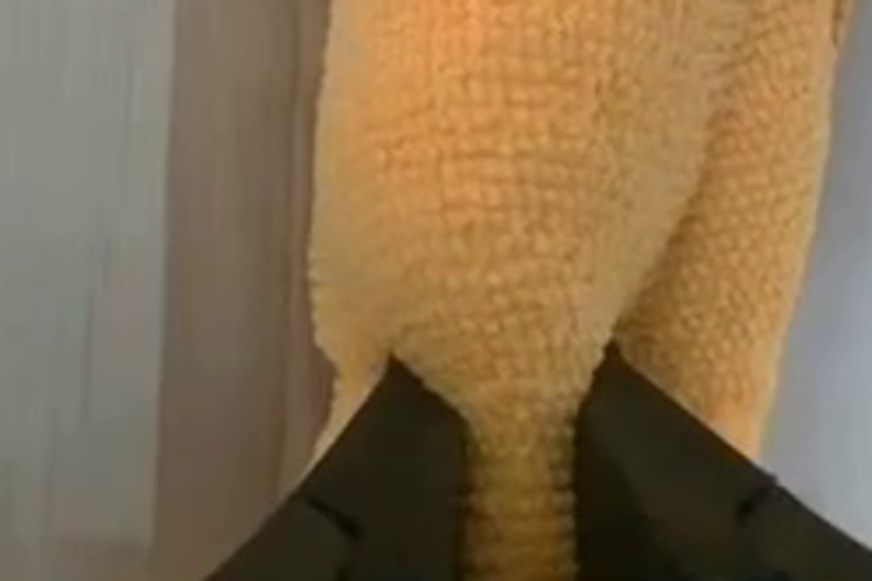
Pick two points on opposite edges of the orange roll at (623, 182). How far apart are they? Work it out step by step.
Real size ≈ 4.6 cm
Edges: (318, 139), (814, 210)
Size in the image = √((814 - 318)² + (210 - 139)²) = 501 px
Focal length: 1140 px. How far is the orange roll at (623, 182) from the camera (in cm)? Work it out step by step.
Depth = focal length × real size / size in the image = 1140 × 4.6 / 501 = 10.5 cm
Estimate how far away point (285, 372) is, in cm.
10.3
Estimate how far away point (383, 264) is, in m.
0.095
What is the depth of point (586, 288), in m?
0.092
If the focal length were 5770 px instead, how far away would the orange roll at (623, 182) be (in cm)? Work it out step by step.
Depth = focal length × real size / size in the image = 5770 × 4.6 / 501 = 53.0 cm
